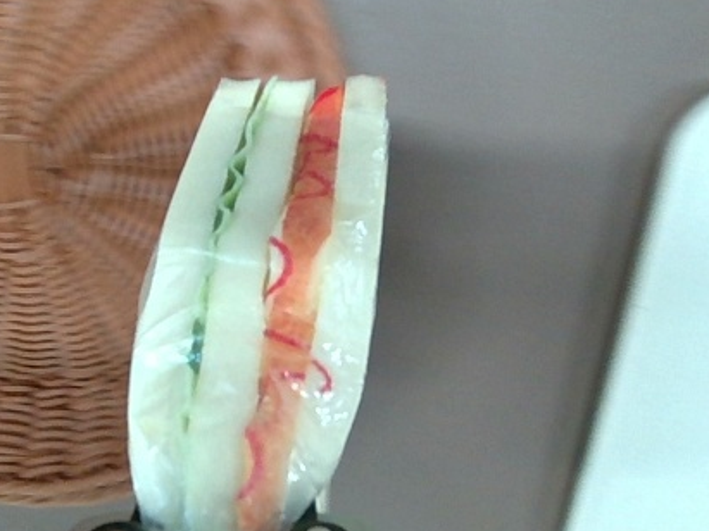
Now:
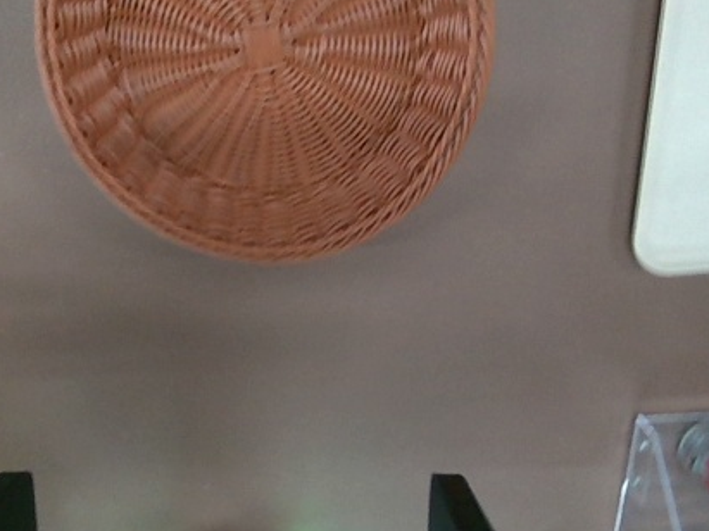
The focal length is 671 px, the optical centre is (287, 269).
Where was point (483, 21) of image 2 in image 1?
hidden
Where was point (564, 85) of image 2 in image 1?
[485, 306]
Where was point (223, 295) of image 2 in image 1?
out of view
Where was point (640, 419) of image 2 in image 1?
out of view
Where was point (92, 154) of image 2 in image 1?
out of view
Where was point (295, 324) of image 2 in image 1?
out of view
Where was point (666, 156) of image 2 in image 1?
[630, 436]
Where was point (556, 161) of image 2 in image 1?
[460, 412]
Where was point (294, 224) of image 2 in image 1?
[29, 444]
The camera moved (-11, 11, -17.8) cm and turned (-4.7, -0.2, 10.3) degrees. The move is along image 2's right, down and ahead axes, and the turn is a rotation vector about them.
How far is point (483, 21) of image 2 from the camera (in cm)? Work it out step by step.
Same point in image 1: hidden, so can't triangulate
Estimated depth ~ 41.5 cm
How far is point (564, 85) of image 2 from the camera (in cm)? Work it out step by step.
Same point in image 1: (485, 306)
Lens distortion: small
Without the rotation = (485, 306) rotated by (4.7, 0.2, -10.3) degrees = (486, 215)
Shift in y = 215 - 85 = 130 px
Pixels from centre = 215 - 269 = -54 px
Depth = (focal length * move down - pixels from centre * move ahead) / shift = (671 * 11 - (-54) * (-17.8)) / 130 = (7381 - 961.2) / 130 = 6419.8 / 130 = 49.4 cm
